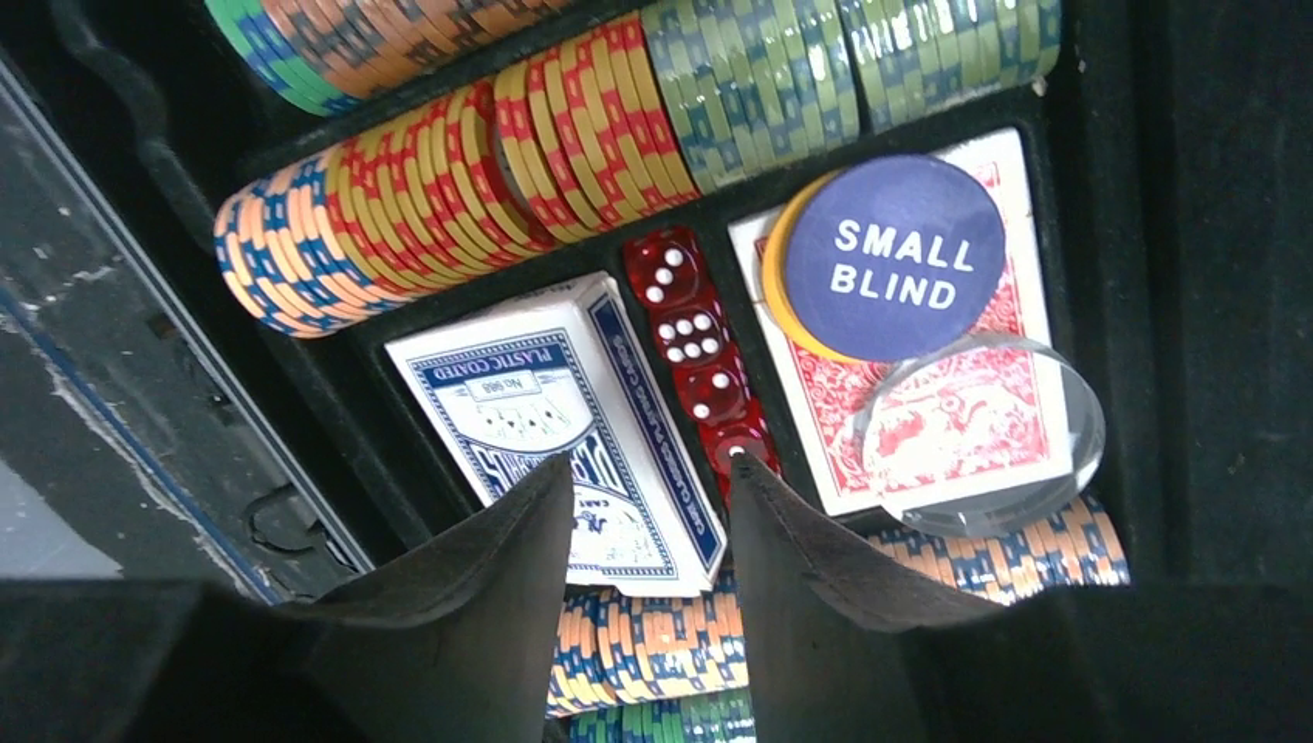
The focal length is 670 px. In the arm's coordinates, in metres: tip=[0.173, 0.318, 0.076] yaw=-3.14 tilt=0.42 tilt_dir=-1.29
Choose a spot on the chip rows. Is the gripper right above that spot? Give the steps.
Chip rows: pixel (466, 202)
Where the gripper would land: (662, 398)
Error right in the picture: about -0.039 m
Error up in the picture: about 0.054 m
Picture right, in the arm's axes = (cos(yaw), sin(yaw)) = (cos(-3.14), sin(-3.14)) = (-1.000, -0.002)
Picture up, in the arm's axes = (-sin(yaw), cos(yaw)) = (0.002, -1.000)
Move = error right * picture right + error up * picture up = -0.039 * (-1.000, -0.002) + 0.054 * (0.002, -1.000) = (0.039, -0.054) m
Goal = tip + move = (0.173, 0.318) + (0.039, -0.054) = (0.212, 0.264) m
Distance to move = sqrt(0.039^2 + (-0.054)^2) = 0.067 m
Lined up (within 0.02 m)? 0.067 >= 0.02, so no
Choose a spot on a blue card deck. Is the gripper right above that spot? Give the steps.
Blue card deck: pixel (558, 418)
Where the gripper would land: (662, 398)
Error right in the picture: about -0.026 m
Error up in the picture: about -0.003 m
Picture right, in the arm's axes = (cos(yaw), sin(yaw)) = (cos(-3.14), sin(-3.14)) = (-1.000, -0.002)
Picture up, in the arm's axes = (-sin(yaw), cos(yaw)) = (0.002, -1.000)
Move = error right * picture right + error up * picture up = -0.026 * (-1.000, -0.002) + (-0.003) * (0.002, -1.000) = (0.026, 0.003) m
Goal = tip + move = (0.173, 0.318) + (0.026, 0.003) = (0.199, 0.321) m
Distance to move = sqrt(0.026^2 + 0.003^2) = 0.026 m
Lined up (within 0.02 m)? 0.026 >= 0.02, so no
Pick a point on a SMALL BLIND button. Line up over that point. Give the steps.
SMALL BLIND button: pixel (895, 256)
Where the gripper would land: (662, 398)
Error right in the picture: about 0.052 m
Error up in the picture: about 0.042 m
Picture right, in the arm's axes = (cos(yaw), sin(yaw)) = (cos(-3.14), sin(-3.14)) = (-1.000, -0.002)
Picture up, in the arm's axes = (-sin(yaw), cos(yaw)) = (0.002, -1.000)
Move = error right * picture right + error up * picture up = 0.052 * (-1.000, -0.002) + 0.042 * (0.002, -1.000) = (-0.052, -0.042) m
Goal = tip + move = (0.173, 0.318) + (-0.052, -0.042) = (0.121, 0.276) m
Distance to move = sqrt((-0.052)^2 + (-0.042)^2) = 0.067 m
Lined up to begin with (within 0.02 m)? 0.067 >= 0.02, so no
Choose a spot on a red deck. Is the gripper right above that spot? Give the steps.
Red deck: pixel (1014, 202)
Where the gripper would land: (662, 398)
Error right in the picture: about 0.077 m
Error up in the picture: about 0.054 m
Picture right, in the arm's axes = (cos(yaw), sin(yaw)) = (cos(-3.14), sin(-3.14)) = (-1.000, -0.002)
Picture up, in the arm's axes = (-sin(yaw), cos(yaw)) = (0.002, -1.000)
Move = error right * picture right + error up * picture up = 0.077 * (-1.000, -0.002) + 0.054 * (0.002, -1.000) = (-0.077, -0.054) m
Goal = tip + move = (0.173, 0.318) + (-0.077, -0.054) = (0.096, 0.264) m
Distance to move = sqrt((-0.077)^2 + (-0.054)^2) = 0.094 m
Lined up (within 0.02 m)? 0.094 >= 0.02, so no
